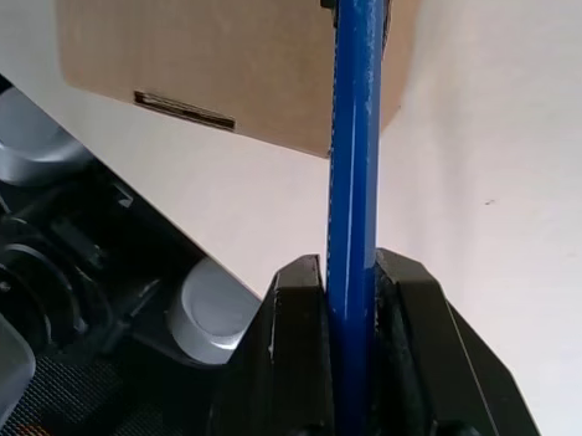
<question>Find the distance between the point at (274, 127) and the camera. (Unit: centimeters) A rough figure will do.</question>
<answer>13 centimeters</answer>
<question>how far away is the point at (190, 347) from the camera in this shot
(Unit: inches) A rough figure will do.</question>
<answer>14 inches</answer>
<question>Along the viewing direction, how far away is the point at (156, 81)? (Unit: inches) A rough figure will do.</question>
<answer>5 inches</answer>
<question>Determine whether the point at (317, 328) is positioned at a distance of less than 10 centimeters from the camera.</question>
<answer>Yes</answer>
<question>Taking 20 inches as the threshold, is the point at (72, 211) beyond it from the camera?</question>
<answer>No</answer>
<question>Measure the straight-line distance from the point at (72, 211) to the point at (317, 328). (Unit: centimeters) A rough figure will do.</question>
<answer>33 centimeters</answer>
